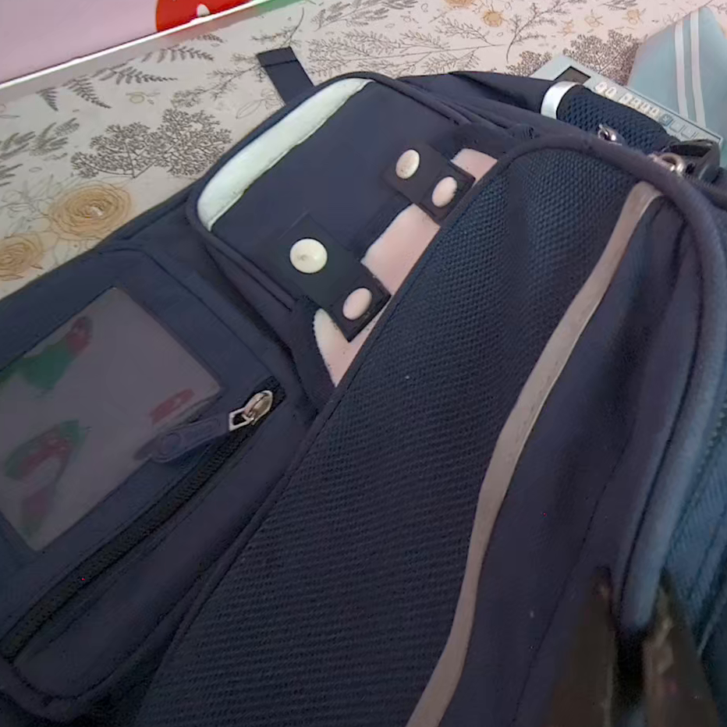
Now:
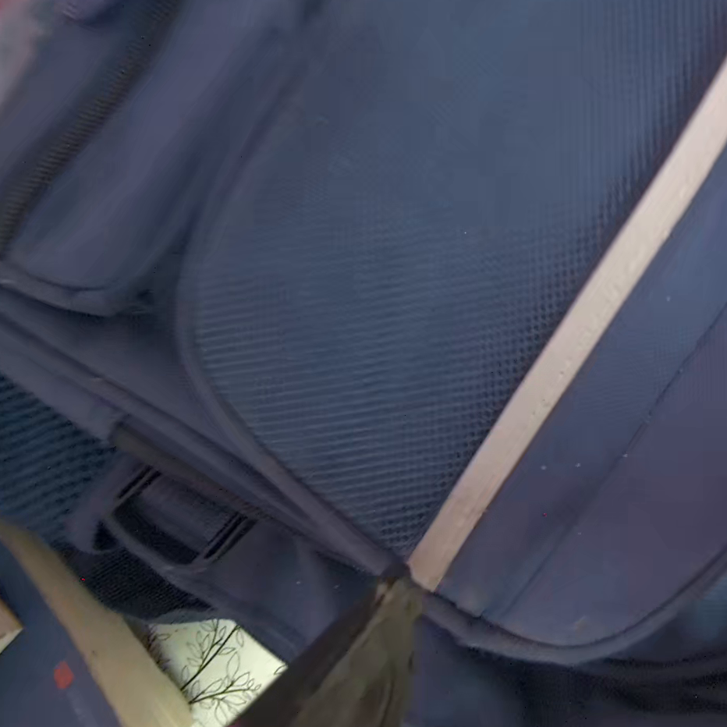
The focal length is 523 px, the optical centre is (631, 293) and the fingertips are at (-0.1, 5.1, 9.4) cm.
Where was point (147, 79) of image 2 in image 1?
[184, 513]
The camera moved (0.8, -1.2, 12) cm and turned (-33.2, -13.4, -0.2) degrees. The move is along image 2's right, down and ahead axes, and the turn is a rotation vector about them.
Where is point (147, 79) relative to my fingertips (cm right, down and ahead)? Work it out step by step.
Same point in image 1: (184, 513)
Lens distortion: small
With the camera's turn undone = (184, 513) rotated by (33.2, 13.4, 0.2) degrees = (381, 187)
Shift in x = 381 - 147 = 234 px
Pixels from centre = 381 - 631 = -250 px
Depth = (focal length * move right - pixels from centre * move ahead) / shift = (523 * 0.8 - (-250) * 12) / 234 = (418.4 - (-3000)) / 234 = 3418.4 / 234 = 14.6 cm
Right of the camera ~ -13.5 cm
Down from the camera ~ -5.6 cm
From the fingertips = (right, down, depth) - fingertips = (-13.5, -5.6, 14.6) - (-0.1, 5.1, 9.4) = (-13.4, -10.7, 5.2) cm
If I closed now, would that point be between the fingertips? no
